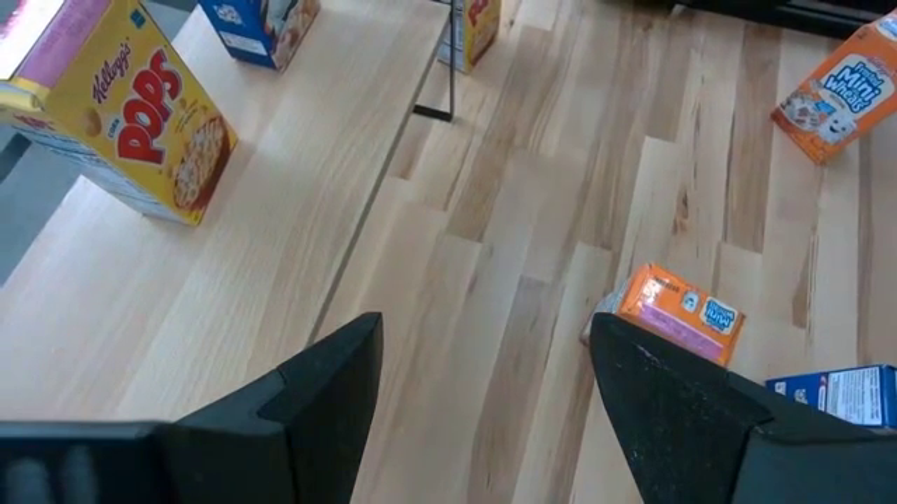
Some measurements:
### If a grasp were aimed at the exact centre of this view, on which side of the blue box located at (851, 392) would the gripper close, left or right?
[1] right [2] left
2

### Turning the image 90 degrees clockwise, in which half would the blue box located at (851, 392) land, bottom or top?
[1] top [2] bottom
2

